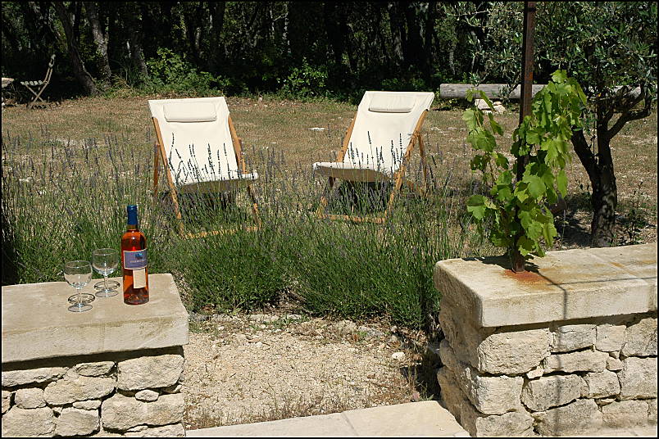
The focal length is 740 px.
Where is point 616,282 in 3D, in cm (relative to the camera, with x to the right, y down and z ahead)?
(99, 22, 255)

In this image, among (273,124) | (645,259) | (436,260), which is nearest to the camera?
(645,259)

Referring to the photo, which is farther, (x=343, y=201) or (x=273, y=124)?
(x=273, y=124)

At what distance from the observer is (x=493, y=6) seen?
4.92 m

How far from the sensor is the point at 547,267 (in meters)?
2.76

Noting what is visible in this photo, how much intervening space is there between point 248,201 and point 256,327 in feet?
4.92

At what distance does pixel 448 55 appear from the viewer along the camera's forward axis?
60.7 feet

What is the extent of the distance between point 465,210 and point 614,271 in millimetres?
1825

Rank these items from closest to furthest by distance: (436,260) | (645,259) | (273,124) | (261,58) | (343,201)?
(645,259), (436,260), (343,201), (273,124), (261,58)

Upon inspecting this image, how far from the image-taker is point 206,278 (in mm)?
3869

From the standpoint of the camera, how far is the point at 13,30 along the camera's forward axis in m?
18.3

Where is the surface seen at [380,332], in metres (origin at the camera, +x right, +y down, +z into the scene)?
(0.26, 0.57, 3.70)

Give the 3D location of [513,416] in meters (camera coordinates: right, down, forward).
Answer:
(0.64, 0.69, 2.58)

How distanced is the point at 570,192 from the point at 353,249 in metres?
3.70

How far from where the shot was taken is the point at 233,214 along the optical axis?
4105 millimetres

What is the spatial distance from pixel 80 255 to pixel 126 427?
5.28 feet

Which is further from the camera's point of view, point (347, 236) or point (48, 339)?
point (347, 236)

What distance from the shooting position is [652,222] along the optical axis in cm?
568

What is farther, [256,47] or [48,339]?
[256,47]

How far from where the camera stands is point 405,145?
6.02 meters

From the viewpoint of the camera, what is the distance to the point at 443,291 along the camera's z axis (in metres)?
2.78

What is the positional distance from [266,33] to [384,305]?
14742 mm

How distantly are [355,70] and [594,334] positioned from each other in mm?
14922
